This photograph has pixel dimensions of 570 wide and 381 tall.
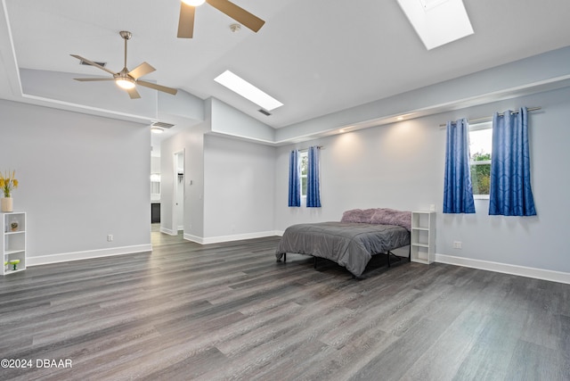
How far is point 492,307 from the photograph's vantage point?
2.86m

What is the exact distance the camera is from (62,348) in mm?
2070

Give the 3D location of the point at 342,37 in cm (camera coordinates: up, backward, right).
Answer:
(216, -393, 81)

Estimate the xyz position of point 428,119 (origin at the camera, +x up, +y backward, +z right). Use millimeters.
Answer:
(1276, -4961, 2575)

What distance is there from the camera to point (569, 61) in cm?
345

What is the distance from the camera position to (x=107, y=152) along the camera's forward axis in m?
5.22

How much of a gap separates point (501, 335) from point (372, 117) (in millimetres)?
4052

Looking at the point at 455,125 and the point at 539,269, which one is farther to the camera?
the point at 455,125

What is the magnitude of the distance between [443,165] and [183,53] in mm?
4703

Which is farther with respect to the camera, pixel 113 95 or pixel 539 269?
pixel 113 95

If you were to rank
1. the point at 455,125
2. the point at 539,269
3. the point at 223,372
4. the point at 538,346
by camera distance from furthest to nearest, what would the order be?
the point at 455,125
the point at 539,269
the point at 538,346
the point at 223,372

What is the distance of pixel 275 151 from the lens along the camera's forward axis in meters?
8.09

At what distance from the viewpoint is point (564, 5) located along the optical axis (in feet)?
9.80

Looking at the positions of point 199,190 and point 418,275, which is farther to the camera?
point 199,190

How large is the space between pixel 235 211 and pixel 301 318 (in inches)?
191

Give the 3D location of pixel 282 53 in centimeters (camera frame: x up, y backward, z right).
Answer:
(221, -447, -4)

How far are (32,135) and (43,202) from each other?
111cm

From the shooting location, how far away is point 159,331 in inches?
91.5

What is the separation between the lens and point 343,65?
4520 mm

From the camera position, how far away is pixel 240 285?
137 inches

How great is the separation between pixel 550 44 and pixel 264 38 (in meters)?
3.74

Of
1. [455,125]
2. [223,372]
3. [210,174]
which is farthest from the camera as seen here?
[210,174]

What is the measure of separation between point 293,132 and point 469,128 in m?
3.79
